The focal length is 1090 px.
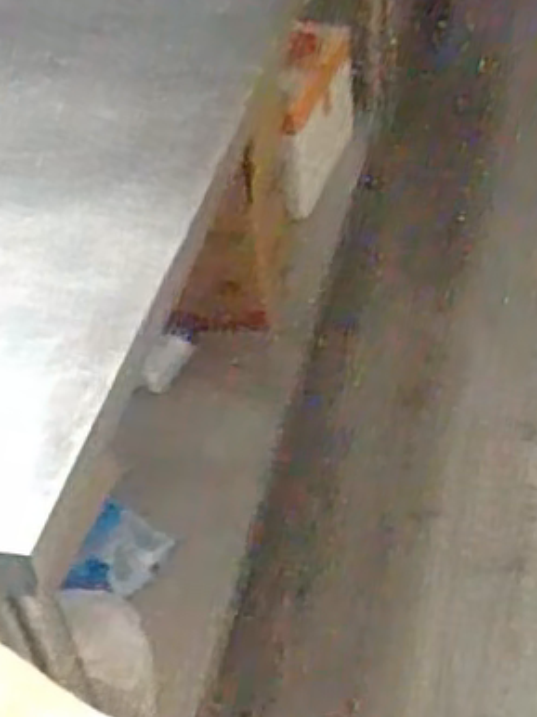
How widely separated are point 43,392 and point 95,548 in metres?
0.611

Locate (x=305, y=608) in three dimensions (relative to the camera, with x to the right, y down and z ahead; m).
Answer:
(0.048, 0.323, 1.392)

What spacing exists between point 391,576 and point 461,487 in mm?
156

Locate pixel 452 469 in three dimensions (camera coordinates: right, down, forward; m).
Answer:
(0.250, 0.150, 1.461)

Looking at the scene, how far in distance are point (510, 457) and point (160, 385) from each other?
49.3 cm

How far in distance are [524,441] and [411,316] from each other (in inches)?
10.25

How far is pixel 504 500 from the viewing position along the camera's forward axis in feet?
4.686

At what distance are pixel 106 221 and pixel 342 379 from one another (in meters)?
0.718

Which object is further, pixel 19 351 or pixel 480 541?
pixel 480 541

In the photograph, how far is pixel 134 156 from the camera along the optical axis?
931 millimetres

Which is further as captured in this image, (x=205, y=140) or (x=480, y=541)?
(x=480, y=541)

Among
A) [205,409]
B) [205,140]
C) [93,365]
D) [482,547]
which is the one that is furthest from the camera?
[205,409]

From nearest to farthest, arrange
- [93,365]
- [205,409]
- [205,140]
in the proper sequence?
[93,365] < [205,140] < [205,409]

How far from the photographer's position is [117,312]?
77.0 centimetres

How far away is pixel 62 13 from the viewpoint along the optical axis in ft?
3.462

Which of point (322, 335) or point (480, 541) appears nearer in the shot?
point (480, 541)

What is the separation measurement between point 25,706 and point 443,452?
1184mm

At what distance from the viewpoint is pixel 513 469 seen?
1.451 meters

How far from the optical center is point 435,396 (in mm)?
1506

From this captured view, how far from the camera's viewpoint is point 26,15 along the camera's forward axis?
107.5 centimetres

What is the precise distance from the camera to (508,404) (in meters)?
1.492

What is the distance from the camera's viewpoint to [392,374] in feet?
5.038

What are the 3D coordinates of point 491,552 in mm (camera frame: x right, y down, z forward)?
(290, 253, 1393)
